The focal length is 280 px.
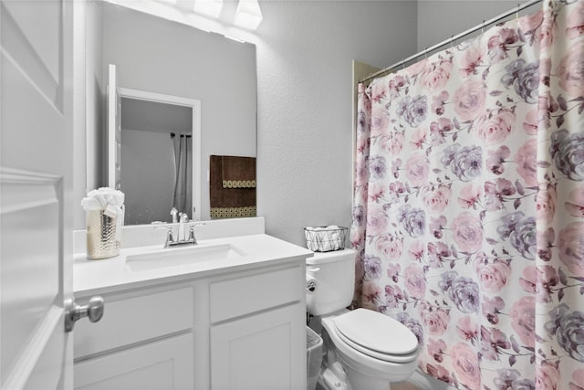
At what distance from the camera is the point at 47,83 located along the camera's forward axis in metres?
0.45

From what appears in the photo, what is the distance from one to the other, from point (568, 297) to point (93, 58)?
2177 millimetres

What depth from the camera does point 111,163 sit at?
1.27 metres

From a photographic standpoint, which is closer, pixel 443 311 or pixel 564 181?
pixel 564 181

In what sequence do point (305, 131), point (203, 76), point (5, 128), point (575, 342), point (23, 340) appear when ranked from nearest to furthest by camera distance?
point (5, 128)
point (23, 340)
point (575, 342)
point (203, 76)
point (305, 131)

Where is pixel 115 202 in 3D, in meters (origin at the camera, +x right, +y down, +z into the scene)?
(-0.72, 0.03, 1.14)

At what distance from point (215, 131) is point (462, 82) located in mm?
1297

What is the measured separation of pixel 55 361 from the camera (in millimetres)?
486

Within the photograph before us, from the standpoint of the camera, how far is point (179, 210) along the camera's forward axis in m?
1.43

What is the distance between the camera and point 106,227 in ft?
3.67

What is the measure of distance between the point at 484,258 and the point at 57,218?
5.08ft

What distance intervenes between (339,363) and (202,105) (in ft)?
5.16

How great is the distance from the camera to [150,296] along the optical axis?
88cm

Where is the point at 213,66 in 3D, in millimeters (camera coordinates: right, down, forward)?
(-422, -688, 1496)

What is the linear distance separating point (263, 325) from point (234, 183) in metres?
0.78

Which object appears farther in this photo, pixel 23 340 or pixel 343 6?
pixel 343 6

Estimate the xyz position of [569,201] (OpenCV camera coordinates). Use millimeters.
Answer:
(1066, 24, 1073)

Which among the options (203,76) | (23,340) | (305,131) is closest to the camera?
(23,340)

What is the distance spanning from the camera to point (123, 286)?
32.5 inches

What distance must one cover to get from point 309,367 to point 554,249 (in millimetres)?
1192

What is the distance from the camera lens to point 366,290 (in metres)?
1.93

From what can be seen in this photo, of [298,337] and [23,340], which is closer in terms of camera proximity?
[23,340]

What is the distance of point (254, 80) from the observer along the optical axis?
1.61 meters
